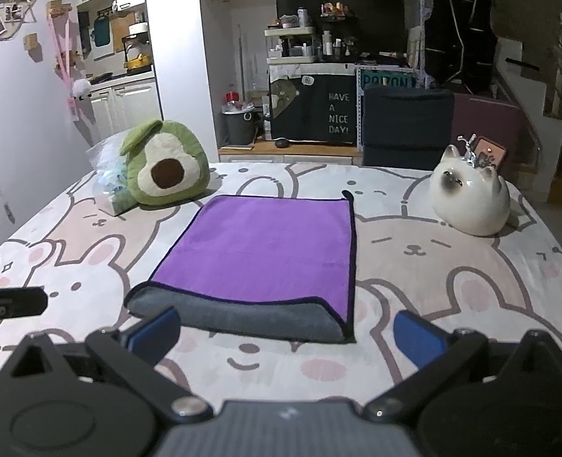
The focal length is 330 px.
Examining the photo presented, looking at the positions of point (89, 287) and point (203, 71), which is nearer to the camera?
point (89, 287)

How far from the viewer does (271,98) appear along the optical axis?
2.23m

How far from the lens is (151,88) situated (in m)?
2.26

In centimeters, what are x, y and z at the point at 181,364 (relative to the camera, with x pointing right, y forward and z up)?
(-11.6, 34.7, -15.5)

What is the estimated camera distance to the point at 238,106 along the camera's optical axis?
2359 millimetres

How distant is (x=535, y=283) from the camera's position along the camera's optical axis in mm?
393

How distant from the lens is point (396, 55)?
2065 millimetres

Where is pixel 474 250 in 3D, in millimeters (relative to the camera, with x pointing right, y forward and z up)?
(318, 479, -34)

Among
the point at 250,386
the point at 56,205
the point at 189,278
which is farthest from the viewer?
the point at 56,205

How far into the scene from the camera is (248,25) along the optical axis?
7.453 ft

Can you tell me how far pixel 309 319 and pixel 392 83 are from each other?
2002 mm

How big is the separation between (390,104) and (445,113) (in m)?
0.24

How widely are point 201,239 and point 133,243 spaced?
0.14 meters

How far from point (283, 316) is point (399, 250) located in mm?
224

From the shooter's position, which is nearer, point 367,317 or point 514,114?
point 367,317

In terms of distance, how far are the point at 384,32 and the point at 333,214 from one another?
2157 millimetres

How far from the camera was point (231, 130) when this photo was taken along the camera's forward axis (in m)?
2.40

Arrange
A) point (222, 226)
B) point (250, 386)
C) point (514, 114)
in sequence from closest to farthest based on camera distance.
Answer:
point (250, 386)
point (222, 226)
point (514, 114)

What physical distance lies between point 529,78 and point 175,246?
2.34 metres

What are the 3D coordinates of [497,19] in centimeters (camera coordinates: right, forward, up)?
(136.6, 145.8, 134.8)

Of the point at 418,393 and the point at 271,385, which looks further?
the point at 271,385

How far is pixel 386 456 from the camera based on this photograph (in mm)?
42

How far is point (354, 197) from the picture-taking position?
25.49 inches
